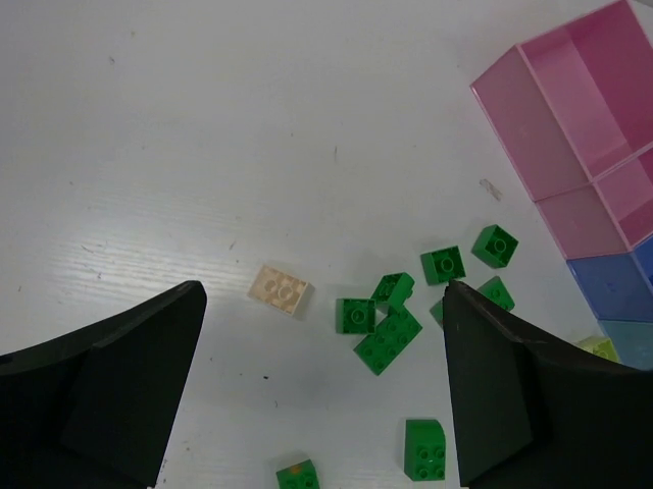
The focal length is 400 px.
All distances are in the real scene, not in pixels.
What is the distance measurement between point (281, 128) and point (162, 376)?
303 mm

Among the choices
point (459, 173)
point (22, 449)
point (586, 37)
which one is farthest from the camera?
point (586, 37)

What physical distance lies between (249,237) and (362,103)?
0.180 meters

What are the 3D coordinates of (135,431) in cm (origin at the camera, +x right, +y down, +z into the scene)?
(-5.0, 4.8, 10.3)

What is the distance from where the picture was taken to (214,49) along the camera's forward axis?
376 millimetres

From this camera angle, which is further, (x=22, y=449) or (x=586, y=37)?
(x=586, y=37)

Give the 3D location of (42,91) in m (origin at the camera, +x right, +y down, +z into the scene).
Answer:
(-0.240, -0.133, 0.334)

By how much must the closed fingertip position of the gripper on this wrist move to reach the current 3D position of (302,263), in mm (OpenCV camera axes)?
(-16, -3, 220)

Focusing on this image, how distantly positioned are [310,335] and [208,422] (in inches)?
4.37

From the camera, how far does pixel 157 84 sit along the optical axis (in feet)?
1.176

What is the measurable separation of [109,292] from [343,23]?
0.344 meters

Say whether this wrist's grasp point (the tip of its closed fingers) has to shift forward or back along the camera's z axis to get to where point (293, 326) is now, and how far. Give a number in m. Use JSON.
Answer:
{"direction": "forward", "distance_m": 0.210}

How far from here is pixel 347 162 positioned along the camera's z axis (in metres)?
0.393

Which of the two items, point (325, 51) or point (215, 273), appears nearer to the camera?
point (215, 273)

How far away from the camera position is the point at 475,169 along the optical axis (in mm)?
429

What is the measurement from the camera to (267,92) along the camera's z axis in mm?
383

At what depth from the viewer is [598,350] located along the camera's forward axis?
410 mm

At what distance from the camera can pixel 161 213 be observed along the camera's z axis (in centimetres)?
34.5

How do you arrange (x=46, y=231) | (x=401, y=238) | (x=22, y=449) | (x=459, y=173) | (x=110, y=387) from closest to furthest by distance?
(x=22, y=449) → (x=110, y=387) → (x=46, y=231) → (x=401, y=238) → (x=459, y=173)

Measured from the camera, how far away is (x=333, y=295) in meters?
0.372

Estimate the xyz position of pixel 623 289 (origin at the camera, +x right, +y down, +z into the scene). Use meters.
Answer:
(0.296, 0.041, 0.395)

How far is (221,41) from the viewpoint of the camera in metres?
0.379

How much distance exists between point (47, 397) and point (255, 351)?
0.281 metres

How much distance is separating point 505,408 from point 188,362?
10.1 cm

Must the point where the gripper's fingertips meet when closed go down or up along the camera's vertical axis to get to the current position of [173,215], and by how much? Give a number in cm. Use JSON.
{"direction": "up", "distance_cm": 4.5}

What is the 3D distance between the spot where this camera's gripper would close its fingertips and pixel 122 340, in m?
0.068

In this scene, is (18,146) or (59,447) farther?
(18,146)
